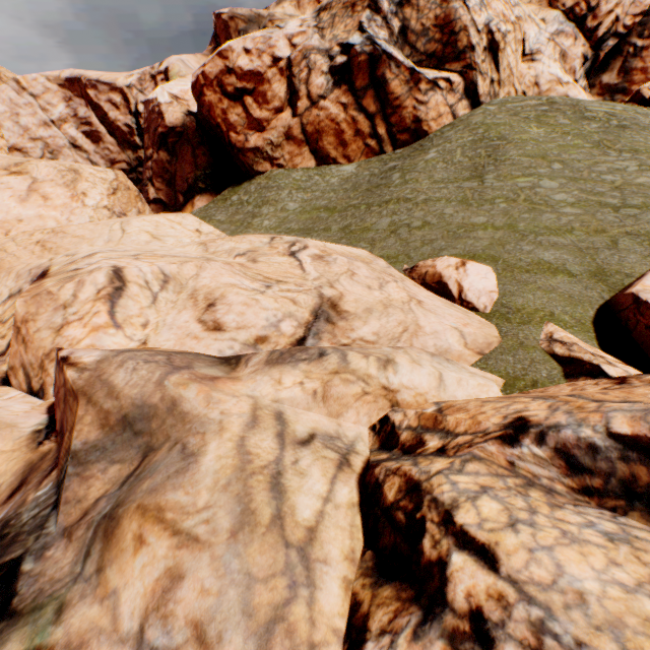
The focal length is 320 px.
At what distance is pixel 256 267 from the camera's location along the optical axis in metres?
11.3

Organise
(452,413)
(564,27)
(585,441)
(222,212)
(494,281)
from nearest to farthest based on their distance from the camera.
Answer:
(585,441) → (452,413) → (494,281) → (222,212) → (564,27)

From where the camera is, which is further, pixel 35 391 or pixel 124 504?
pixel 35 391

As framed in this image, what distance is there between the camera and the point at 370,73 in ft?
90.2

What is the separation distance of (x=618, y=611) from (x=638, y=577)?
492 mm

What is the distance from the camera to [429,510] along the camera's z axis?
3535mm

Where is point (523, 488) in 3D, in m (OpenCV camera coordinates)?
(2.28, 1.87, 3.74)

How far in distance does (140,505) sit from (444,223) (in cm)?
1656

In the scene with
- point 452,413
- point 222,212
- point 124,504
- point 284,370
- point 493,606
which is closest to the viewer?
point 493,606

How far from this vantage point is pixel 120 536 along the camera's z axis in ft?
12.7

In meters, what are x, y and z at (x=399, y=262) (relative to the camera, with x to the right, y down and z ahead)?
(3.41, -2.85, 14.84)

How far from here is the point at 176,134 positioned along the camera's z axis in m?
34.8

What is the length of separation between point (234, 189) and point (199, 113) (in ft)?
33.0

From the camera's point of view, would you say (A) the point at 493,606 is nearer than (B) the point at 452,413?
Yes

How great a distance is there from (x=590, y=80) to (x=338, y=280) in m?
54.4

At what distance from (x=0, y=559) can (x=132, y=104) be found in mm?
55584

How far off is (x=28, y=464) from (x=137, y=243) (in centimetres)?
1178

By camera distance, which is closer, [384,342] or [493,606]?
[493,606]

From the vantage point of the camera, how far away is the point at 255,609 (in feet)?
10.2

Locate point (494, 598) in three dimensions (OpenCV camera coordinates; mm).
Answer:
(1319, 2135, 2535)

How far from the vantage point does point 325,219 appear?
877 inches

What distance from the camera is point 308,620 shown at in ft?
10.2

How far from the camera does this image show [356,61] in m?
27.2
